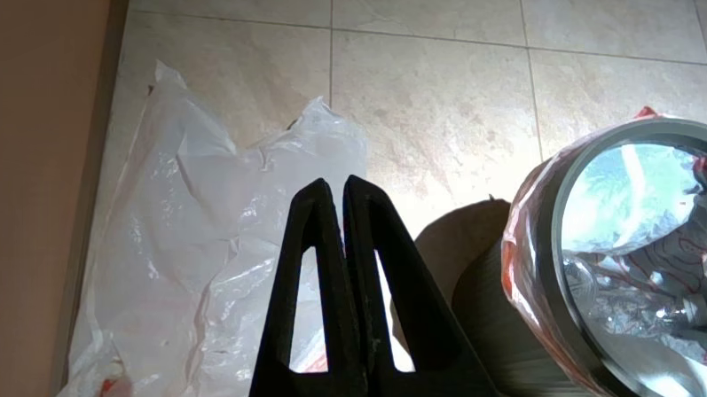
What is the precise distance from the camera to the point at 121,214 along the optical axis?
560mm

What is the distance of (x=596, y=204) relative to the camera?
1.700ft

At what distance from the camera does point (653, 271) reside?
517 millimetres

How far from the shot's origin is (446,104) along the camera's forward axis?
867 mm

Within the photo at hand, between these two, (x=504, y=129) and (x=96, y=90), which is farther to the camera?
(x=504, y=129)

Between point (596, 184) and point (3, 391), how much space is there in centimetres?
51.0

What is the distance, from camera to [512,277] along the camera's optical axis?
488 millimetres

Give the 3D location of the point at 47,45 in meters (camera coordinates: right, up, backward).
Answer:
(-0.261, 0.131, -0.472)

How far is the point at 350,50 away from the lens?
2.844 feet

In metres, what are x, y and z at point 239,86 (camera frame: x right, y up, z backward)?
(-0.160, 0.154, -0.797)

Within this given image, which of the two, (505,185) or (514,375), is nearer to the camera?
(514,375)

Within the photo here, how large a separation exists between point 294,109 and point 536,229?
423 millimetres

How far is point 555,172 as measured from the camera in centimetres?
50.3

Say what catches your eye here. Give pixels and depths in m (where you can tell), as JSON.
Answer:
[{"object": "new bag", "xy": [197, 251], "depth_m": 0.525}, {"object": "black bin", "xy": [517, 322]}]

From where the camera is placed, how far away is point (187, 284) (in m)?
0.52

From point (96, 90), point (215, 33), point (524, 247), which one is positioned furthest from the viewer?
point (215, 33)

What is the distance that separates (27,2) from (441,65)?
602mm

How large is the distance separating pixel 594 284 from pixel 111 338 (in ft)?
1.43
